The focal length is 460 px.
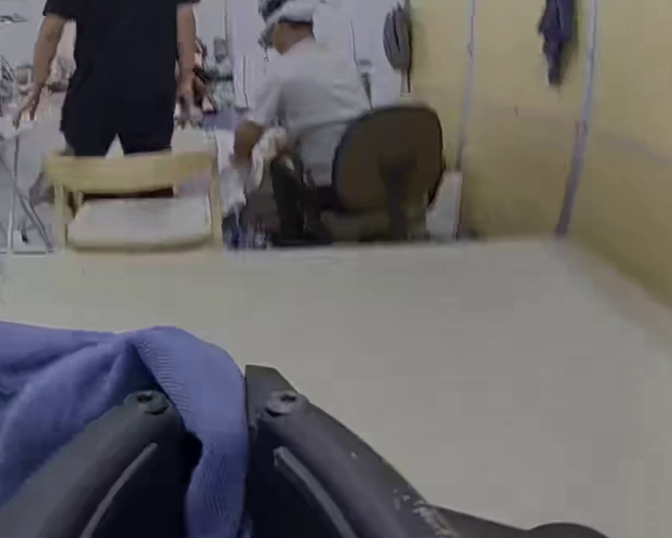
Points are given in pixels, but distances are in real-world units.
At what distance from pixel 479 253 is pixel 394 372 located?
55.3 cm

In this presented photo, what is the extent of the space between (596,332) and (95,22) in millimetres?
1628

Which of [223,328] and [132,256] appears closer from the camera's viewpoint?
[223,328]

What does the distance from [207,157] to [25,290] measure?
0.615 metres

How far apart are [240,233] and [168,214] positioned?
0.653 meters

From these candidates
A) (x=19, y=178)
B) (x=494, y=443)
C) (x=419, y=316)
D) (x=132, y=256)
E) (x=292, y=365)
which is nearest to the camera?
(x=494, y=443)

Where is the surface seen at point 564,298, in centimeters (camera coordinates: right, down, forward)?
(52.3, 8.6, 99.8)

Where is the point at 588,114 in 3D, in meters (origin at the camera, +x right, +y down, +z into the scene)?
(0.977, -0.515, 1.533)

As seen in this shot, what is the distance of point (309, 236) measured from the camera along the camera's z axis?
1.960 metres

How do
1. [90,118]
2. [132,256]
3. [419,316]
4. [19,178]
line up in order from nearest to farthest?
[419,316] → [132,256] → [90,118] → [19,178]

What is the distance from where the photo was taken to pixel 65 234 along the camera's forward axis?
1274 mm

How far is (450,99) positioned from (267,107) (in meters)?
1.412

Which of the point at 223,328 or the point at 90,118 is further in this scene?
the point at 90,118

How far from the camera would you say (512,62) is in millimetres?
1947

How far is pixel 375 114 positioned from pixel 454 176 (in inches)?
42.07

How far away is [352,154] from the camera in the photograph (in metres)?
1.425

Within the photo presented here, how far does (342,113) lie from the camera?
1.573m

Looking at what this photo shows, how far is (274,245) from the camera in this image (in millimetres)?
2145

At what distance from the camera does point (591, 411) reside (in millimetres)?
683

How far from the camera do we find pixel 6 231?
5.998 ft

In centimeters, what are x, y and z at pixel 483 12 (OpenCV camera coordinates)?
(83.8, -126.9, 210.3)

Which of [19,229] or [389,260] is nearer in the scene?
[389,260]

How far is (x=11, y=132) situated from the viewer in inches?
57.01
